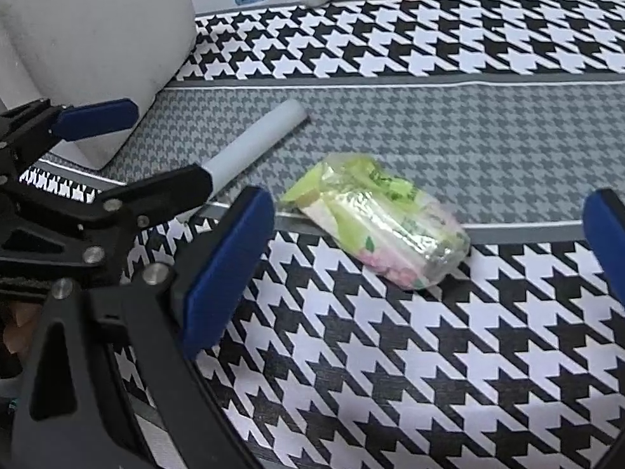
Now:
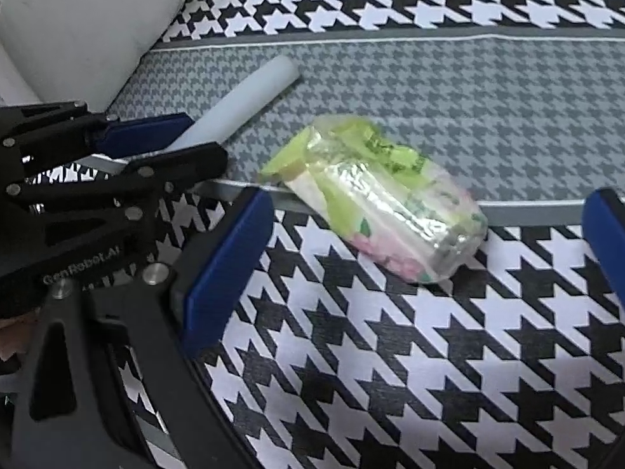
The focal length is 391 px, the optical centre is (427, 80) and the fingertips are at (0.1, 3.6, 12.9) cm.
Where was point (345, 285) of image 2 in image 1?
[352, 293]
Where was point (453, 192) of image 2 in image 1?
[441, 215]
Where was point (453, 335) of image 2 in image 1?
[442, 333]
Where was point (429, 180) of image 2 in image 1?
[421, 206]
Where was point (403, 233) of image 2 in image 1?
[400, 248]
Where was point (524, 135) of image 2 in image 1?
[503, 169]
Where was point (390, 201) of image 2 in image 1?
[390, 222]
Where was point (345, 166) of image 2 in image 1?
[353, 195]
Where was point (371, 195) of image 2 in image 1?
[374, 217]
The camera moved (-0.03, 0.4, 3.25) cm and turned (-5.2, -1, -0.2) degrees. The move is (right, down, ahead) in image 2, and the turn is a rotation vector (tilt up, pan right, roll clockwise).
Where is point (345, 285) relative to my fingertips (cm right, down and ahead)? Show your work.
Same point in image 1: (352, 293)
Lens distortion: too large to triangulate
Depth ≈ 13.0 cm
Right of the camera ≈ -3.1 cm
Down from the camera ≈ 7.7 cm
From the fingertips = (right, down, depth) − fingertips = (-3.1, 7.7, 13.0) − (0.1, 3.6, 12.9) = (-3.2, 4.1, 0.1) cm
Between the fingers? no
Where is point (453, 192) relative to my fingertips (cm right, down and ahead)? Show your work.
Same point in image 1: (441, 215)
Lens distortion: too large to triangulate
Depth ≈ 13.3 cm
Right of the camera = (x − centre x) × depth / focal length = (453 − 427) × 13.3 / 391 = 0.9 cm
Down from the camera = (y − centre y) × depth / focal length = (192 − 80) × 13.3 / 391 = 3.8 cm
From the fingertips = (right, down, depth) − fingertips = (0.9, 3.8, 13.3) − (0.1, 3.6, 12.9) = (0.8, 0.2, 0.4) cm
Between the fingers? yes
